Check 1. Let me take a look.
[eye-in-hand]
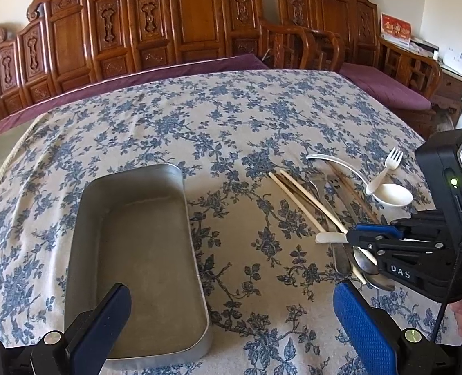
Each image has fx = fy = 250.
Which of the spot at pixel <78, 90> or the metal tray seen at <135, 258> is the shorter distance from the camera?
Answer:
The metal tray seen at <135, 258>
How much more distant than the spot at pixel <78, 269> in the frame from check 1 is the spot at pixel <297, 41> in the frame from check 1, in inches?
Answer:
About 26.5 inches
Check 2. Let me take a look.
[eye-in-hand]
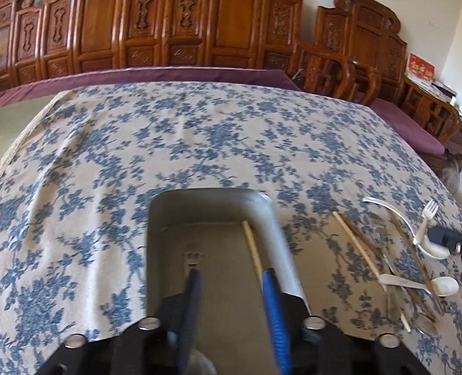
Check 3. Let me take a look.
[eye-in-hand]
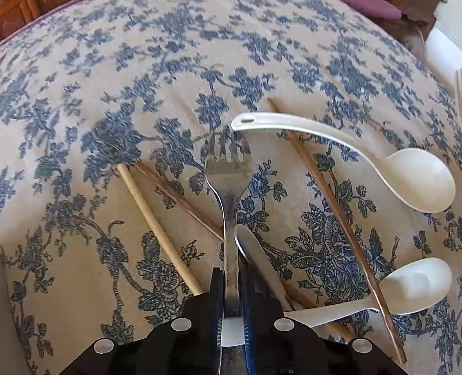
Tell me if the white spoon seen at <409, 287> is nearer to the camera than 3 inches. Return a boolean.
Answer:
False
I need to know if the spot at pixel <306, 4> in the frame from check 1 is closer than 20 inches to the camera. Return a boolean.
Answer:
False
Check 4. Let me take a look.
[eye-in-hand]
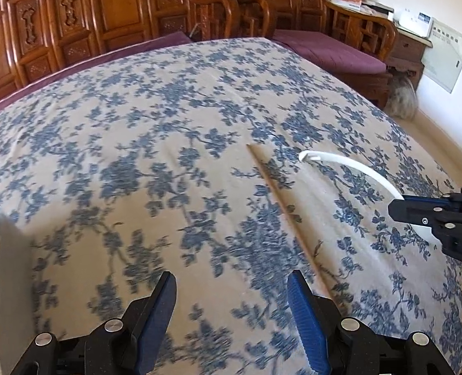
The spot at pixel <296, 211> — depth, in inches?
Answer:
About 8.9 inches
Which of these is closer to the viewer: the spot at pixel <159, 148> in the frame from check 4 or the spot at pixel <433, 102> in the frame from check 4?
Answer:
The spot at pixel <159, 148> in the frame from check 4
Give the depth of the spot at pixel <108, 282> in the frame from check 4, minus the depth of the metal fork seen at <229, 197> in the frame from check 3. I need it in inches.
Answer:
1.5 inches
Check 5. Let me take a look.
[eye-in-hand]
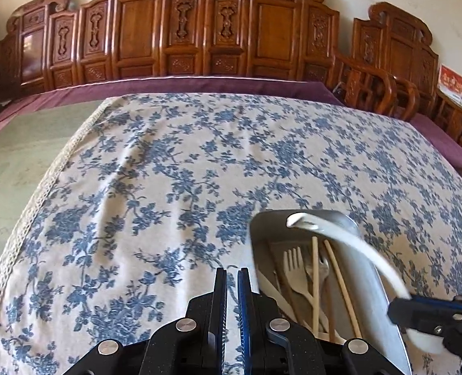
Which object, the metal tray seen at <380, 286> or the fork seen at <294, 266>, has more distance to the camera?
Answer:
The fork
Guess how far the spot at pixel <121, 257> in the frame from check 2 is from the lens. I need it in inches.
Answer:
About 9.4 inches
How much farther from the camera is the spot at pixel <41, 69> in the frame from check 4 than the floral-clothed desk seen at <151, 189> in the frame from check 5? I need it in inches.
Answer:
20.8 inches
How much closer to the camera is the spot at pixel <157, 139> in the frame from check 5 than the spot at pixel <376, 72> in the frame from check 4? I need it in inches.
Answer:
17.5 inches
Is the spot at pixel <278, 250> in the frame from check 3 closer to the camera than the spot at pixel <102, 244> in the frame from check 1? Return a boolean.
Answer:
True
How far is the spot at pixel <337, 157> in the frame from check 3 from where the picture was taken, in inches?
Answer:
About 6.6 inches
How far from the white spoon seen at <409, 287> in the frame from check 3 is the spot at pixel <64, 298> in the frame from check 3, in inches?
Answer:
About 8.5 inches
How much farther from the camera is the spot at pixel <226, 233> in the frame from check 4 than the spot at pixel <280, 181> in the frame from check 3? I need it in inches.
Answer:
2.1 inches
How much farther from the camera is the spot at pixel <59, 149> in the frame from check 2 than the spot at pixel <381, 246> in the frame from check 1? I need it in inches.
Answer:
6.8 inches
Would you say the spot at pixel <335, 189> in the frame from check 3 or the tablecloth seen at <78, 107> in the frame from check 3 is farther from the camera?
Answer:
The tablecloth seen at <78, 107> in the frame from check 3
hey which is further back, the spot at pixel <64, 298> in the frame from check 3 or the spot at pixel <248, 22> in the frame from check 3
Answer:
The spot at pixel <248, 22> in the frame from check 3
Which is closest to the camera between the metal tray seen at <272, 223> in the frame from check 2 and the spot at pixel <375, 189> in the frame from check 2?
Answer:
The metal tray seen at <272, 223> in the frame from check 2
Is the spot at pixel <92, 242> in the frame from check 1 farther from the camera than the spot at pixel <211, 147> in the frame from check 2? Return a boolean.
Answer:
False
